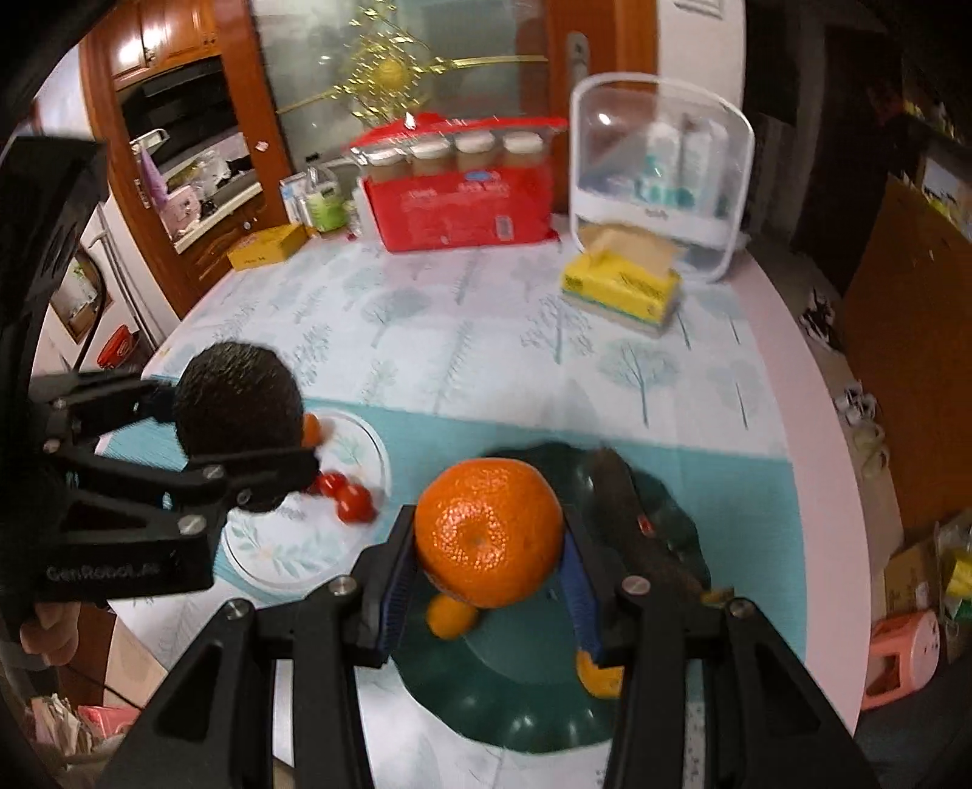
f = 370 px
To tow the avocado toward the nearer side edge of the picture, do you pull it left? Yes
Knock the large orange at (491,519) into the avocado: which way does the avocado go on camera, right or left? Left
